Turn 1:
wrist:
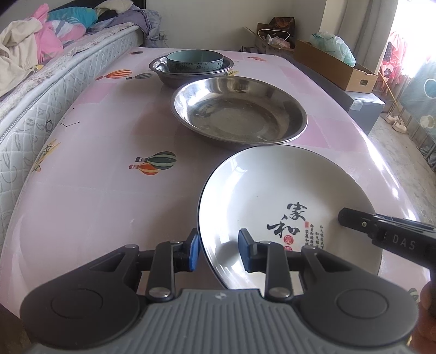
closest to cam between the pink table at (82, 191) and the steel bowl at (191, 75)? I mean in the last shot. the pink table
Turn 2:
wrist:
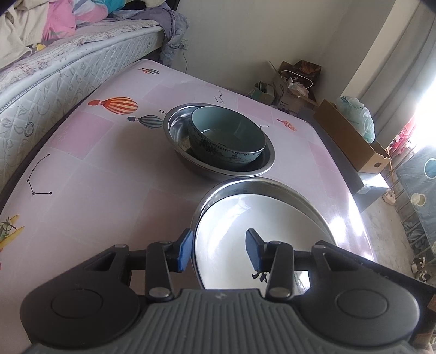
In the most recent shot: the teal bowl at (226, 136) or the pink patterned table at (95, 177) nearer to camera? the pink patterned table
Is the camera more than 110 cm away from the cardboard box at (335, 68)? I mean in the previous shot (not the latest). no
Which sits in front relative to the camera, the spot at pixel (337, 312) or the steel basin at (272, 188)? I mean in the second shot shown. the spot at pixel (337, 312)
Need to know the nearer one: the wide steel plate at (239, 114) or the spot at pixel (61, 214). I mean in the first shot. the spot at pixel (61, 214)
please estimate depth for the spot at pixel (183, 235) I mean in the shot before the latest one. 18.1 cm
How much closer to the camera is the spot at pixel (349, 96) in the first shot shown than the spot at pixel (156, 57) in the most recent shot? 68.3 cm
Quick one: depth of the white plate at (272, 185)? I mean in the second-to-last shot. 20.4 cm
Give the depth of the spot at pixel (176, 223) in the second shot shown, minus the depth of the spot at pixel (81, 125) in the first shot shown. -4.7 cm
